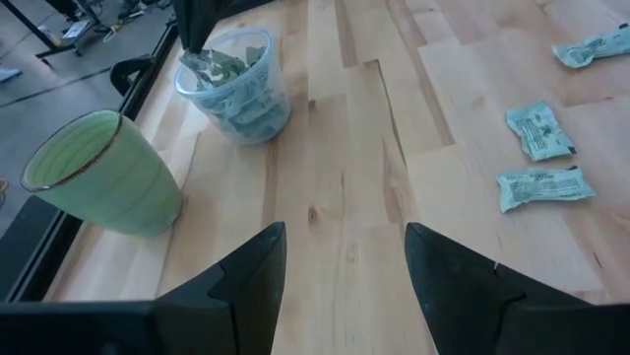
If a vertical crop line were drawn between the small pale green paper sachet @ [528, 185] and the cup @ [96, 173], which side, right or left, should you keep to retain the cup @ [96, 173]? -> Left
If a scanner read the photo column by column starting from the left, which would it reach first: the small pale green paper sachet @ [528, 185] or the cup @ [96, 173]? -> The cup
